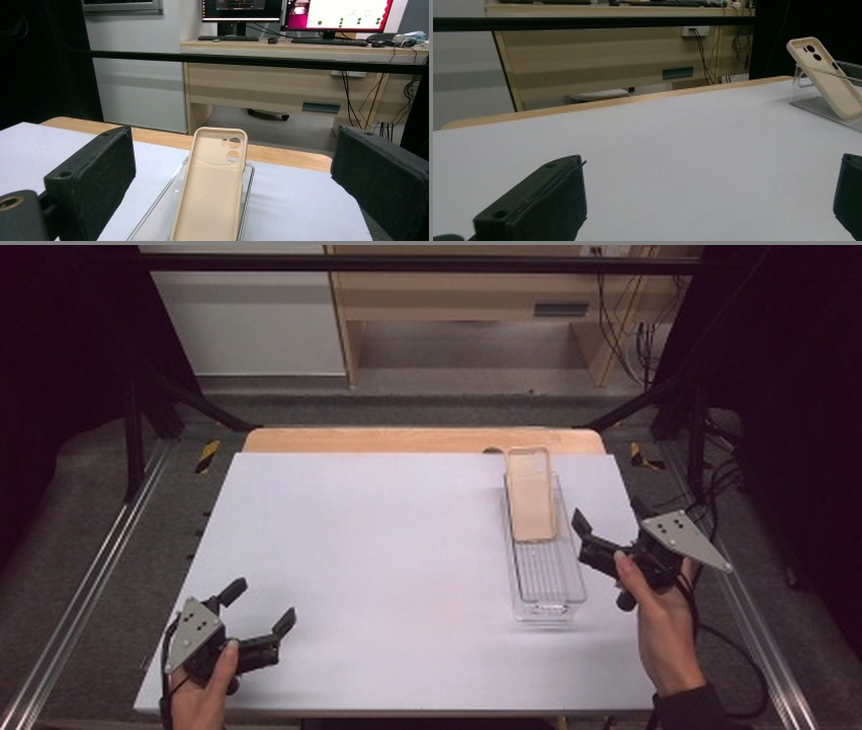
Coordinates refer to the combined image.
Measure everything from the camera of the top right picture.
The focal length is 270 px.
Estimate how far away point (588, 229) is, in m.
0.22
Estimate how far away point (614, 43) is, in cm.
141.8
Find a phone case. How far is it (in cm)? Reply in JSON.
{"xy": [826, 77], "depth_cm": 46.7}
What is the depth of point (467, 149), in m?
0.33
